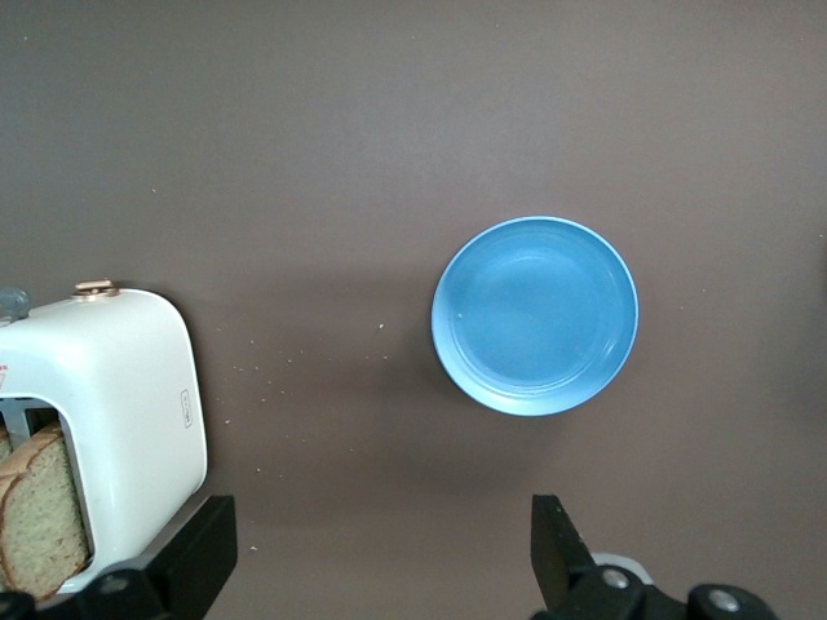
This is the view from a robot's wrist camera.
pointing at the toaster at 98,361: required horizontal and vertical move
(in centimetres)
Left 23.1 centimetres, up 0.9 centimetres
pointing at the blue plate at 535,313: required horizontal and vertical move
(in centimetres)
Right 12.7 centimetres, up 3.4 centimetres
pointing at the bread slice at 44,548: required horizontal and vertical move
(in centimetres)
Left 26.5 centimetres, down 12.7 centimetres
fingertips to the bread slice at 44,548, forward component along the gripper's axis only (centimetres)?
Approx. 19.1 centimetres
